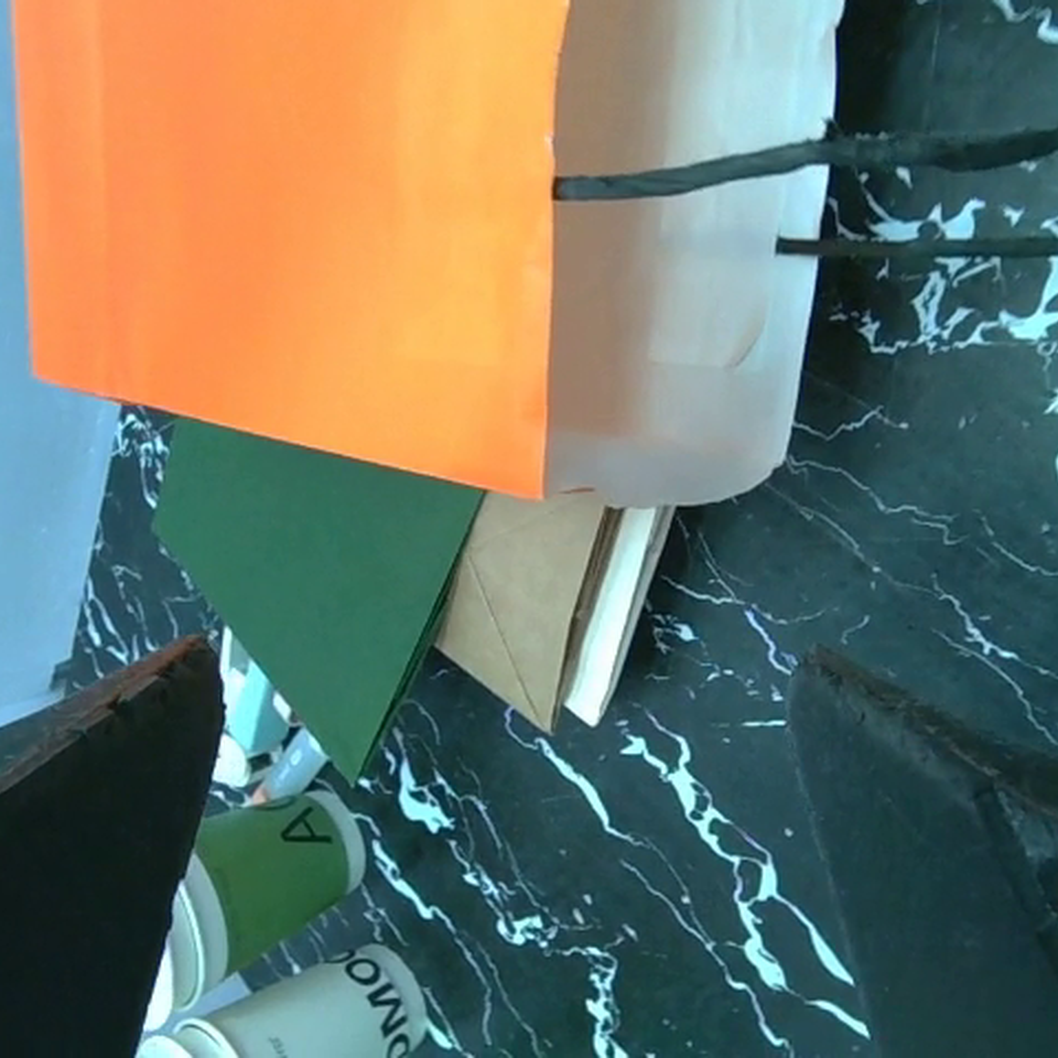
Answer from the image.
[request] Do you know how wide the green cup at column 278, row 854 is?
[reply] about 6.8 cm
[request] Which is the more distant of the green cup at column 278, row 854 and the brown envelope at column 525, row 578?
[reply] the green cup
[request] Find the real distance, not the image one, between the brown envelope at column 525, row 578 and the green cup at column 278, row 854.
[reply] about 23.0 cm
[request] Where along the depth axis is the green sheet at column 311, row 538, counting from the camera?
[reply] about 44.2 cm
